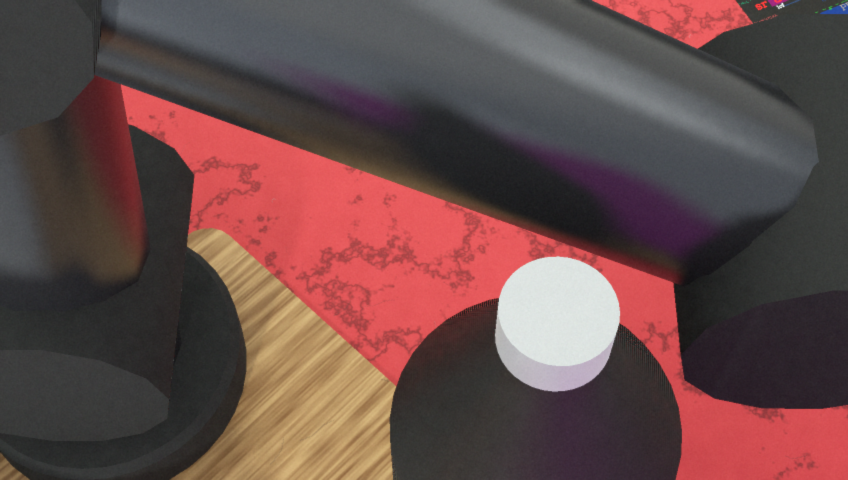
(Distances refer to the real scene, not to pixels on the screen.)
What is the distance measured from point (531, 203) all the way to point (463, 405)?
0.263ft

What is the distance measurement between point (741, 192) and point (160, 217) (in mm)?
253

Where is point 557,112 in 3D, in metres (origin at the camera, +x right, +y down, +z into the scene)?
(0.040, -0.038, 0.374)

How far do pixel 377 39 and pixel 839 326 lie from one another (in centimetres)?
18.5

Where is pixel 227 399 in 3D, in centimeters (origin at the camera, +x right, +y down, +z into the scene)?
(-9.5, 7.7, 60.4)

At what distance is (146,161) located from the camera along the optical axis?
54.1cm

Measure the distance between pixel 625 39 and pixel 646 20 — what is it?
1.217 feet

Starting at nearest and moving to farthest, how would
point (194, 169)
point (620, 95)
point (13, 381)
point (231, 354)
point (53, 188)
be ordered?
point (620, 95) < point (53, 188) < point (13, 381) < point (231, 354) < point (194, 169)

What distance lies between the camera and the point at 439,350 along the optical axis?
0.37 meters

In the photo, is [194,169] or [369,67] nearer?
[369,67]

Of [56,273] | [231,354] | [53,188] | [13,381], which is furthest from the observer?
[231,354]

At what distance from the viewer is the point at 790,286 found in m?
0.40

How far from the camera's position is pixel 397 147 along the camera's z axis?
0.37 meters

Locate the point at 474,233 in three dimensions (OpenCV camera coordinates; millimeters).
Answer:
(27, -4, 679)

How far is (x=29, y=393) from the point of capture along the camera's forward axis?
1.700ft

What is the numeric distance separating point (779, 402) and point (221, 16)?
0.26m

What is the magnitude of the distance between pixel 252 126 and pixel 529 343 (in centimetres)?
11.7

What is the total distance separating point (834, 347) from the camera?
0.43 meters

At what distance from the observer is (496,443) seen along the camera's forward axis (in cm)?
33.5

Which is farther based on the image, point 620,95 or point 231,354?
point 231,354

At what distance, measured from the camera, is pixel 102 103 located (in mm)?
409

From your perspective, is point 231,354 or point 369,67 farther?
point 231,354

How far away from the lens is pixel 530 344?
0.999 ft
